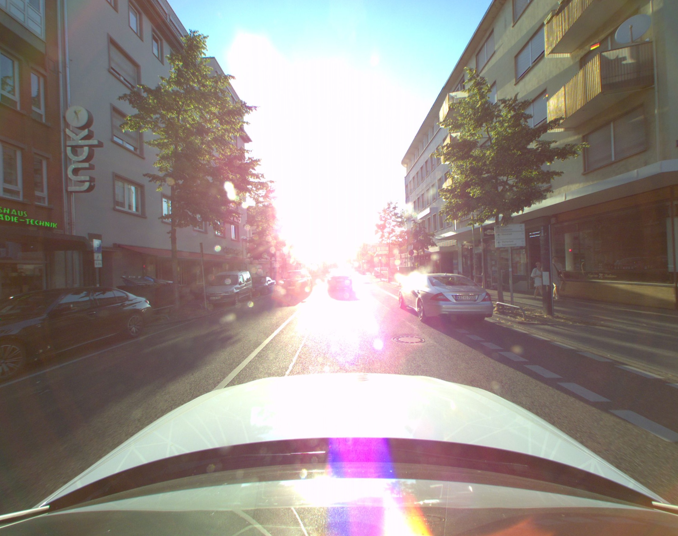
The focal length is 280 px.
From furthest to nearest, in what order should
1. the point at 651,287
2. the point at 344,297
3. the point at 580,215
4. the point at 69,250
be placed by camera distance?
the point at 344,297 > the point at 580,215 > the point at 69,250 > the point at 651,287

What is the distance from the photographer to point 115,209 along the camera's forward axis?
12.8 metres

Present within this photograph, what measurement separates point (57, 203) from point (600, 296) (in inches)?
791

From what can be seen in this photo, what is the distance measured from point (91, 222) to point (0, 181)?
3.13 meters

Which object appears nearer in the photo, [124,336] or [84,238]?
[124,336]

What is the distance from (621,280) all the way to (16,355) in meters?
16.1

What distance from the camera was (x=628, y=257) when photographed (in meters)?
12.8

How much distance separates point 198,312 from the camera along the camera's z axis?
1157cm

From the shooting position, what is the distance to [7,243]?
7.40 metres

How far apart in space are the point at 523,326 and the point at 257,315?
27.4 ft

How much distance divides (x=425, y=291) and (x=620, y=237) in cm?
1188

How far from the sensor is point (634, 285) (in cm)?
926

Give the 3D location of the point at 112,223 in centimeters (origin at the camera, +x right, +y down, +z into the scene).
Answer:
(-1007, -196, 1257)

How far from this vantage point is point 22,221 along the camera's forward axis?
8880 mm

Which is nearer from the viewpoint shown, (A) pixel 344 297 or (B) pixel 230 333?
(B) pixel 230 333

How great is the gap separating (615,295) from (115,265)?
789 inches

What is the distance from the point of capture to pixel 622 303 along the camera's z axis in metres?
9.71

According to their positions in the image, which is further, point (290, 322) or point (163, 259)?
point (163, 259)

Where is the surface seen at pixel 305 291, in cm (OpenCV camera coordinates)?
(-228, 159, 1922)

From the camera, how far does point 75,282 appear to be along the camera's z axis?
422 inches

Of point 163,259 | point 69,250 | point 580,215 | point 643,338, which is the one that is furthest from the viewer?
point 163,259

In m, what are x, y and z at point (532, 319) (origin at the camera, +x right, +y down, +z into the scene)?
(5.76, 1.51, 8.37)

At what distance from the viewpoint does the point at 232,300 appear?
46.3 ft
